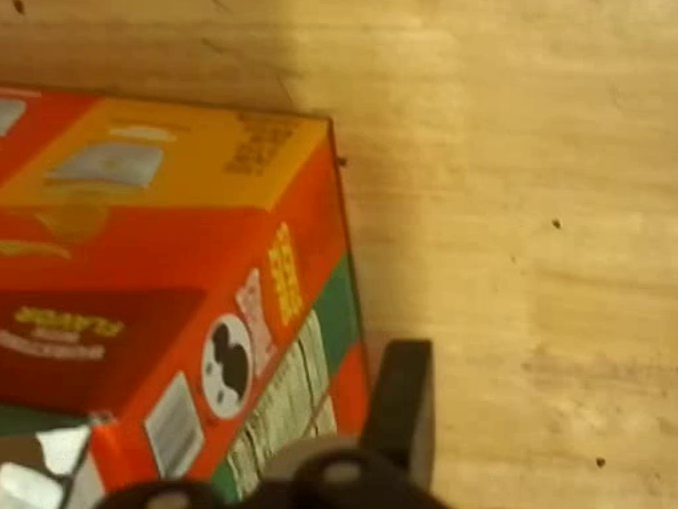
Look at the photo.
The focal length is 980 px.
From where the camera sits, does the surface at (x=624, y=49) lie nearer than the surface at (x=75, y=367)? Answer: No
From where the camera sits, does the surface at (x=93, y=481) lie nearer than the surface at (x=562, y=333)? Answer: Yes
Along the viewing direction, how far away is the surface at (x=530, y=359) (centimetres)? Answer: Depth: 44.7cm.
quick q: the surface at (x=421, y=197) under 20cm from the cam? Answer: No
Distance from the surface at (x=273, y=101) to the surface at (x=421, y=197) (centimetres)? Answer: I get 7.2cm.
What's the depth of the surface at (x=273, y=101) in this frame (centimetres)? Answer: About 40.8cm.
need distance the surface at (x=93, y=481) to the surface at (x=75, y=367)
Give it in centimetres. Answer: About 3.3cm.
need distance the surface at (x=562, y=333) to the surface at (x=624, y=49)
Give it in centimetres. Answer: 14.4cm or so.
